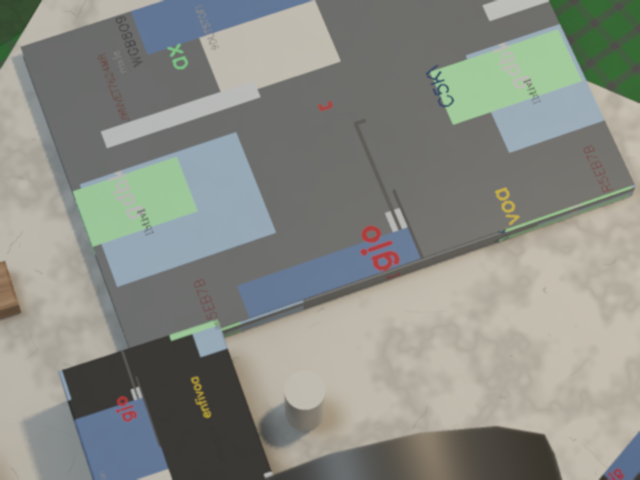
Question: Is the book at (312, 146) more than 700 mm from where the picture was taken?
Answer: Yes.

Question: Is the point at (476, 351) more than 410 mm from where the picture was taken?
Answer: Yes.

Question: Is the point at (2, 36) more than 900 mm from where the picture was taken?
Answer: Yes.

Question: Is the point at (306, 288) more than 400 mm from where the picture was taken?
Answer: Yes.

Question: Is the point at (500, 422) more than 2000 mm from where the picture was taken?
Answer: No.

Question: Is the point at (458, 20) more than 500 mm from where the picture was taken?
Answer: Yes.

